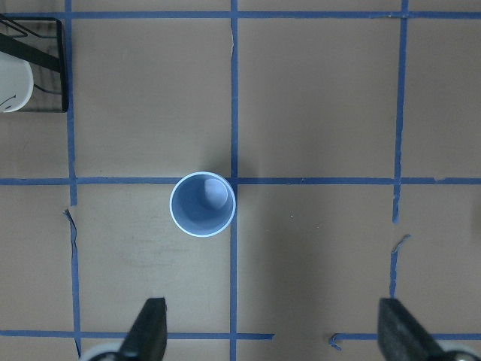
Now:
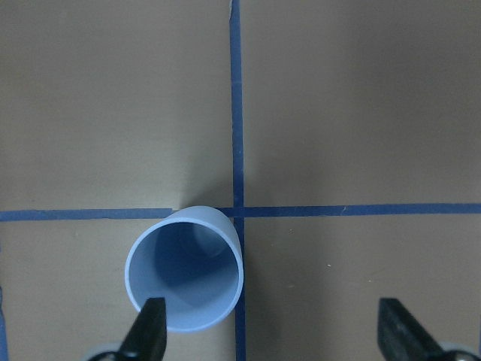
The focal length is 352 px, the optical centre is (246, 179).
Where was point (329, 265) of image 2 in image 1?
[292, 217]
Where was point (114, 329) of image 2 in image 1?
[150, 258]
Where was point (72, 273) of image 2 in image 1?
[124, 219]
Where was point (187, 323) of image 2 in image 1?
[202, 235]
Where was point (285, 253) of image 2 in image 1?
[264, 208]
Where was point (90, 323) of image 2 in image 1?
[134, 253]
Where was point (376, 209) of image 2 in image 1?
[323, 180]
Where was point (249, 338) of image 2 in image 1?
[239, 266]
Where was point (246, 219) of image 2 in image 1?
[239, 185]
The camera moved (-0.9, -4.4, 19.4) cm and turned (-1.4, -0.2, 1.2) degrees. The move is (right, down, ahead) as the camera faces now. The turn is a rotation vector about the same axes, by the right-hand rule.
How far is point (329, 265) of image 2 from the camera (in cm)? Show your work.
Same point in image 1: (292, 217)
Lens distortion: small
Without the rotation = (292, 217) rotated by (1.4, 0.2, -1.2) degrees = (294, 207)
Parallax in y = 207 - 265 = -58 px
Pixels from centre = 207 - 179 = 28 px
Depth = (focal length · move down - pixels from centre · move ahead) / parallax = (352 · (-4.4) - 28 · 19.4) / (-58) = (-1548.8 - 543.2) / (-58) = -2092 / (-58) = 36.1 cm
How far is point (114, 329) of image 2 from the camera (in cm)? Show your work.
Same point in image 1: (150, 258)
Lens distortion: small
Without the rotation = (150, 258) rotated by (1.4, 0.2, -1.2) degrees = (153, 251)
Parallax in y = 251 - 329 = -78 px
Pixels from centre = 251 - 179 = 72 px
Depth = (focal length · move down - pixels from centre · move ahead) / parallax = (352 · (-4.4) - 72 · 19.4) / (-78) = (-1548.8 - 1396.8) / (-78) = -2945.6 / (-78) = 37.8 cm
